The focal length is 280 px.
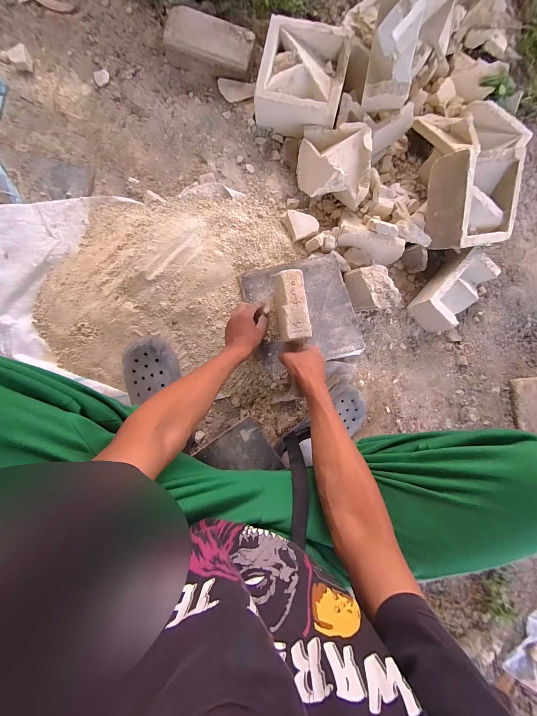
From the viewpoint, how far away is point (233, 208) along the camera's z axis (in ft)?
2.208

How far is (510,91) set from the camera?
0.758 meters

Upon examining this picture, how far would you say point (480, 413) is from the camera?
2.456 feet

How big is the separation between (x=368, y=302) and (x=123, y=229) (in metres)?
0.600

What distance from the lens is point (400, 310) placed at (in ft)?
2.489

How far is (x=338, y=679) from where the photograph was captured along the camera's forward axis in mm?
197

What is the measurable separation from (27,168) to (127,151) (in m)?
0.225

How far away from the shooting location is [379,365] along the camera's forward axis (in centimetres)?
74.2

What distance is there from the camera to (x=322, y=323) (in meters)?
0.651

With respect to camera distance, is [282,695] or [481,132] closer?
[282,695]

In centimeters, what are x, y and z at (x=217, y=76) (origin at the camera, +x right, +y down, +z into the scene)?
(-12.7, -71.5, 71.4)

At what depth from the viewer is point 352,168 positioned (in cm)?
67.0

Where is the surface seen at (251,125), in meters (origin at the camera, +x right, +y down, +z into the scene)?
(-0.043, -0.601, 0.721)

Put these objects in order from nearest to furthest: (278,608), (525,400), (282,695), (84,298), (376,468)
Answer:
(282,695), (278,608), (376,468), (84,298), (525,400)

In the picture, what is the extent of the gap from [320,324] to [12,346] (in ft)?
2.269

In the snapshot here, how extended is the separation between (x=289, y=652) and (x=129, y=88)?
1.097 metres

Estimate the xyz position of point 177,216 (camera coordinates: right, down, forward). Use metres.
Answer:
(-0.209, -0.327, 0.648)

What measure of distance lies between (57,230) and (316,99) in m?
0.691

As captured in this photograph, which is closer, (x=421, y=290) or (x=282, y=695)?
(x=282, y=695)

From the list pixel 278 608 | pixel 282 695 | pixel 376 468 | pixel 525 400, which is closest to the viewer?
pixel 282 695

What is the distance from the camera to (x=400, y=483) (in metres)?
0.377

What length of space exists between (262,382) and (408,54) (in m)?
0.837
